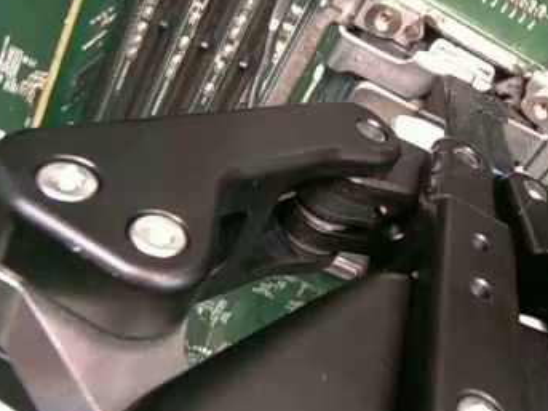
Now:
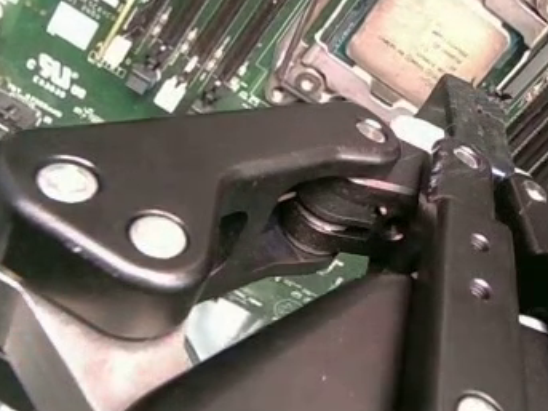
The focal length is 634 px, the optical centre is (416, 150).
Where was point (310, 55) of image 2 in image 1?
hidden
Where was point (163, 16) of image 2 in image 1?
hidden
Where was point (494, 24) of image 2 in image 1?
hidden
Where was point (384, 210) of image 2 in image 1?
moved
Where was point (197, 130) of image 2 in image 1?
on the gripper
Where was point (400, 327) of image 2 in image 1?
on the gripper
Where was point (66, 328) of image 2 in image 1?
on the gripper
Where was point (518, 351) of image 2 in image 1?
on the gripper
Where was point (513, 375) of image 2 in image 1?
on the gripper
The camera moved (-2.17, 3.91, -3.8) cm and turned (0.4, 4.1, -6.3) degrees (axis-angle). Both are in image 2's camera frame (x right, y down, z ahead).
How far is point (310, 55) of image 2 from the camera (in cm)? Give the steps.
Same point in image 1: hidden, so can't triangulate
Depth ≈ 20.7 cm
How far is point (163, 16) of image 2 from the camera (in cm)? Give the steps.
Same point in image 1: hidden, so can't triangulate
Depth ≈ 20.0 cm
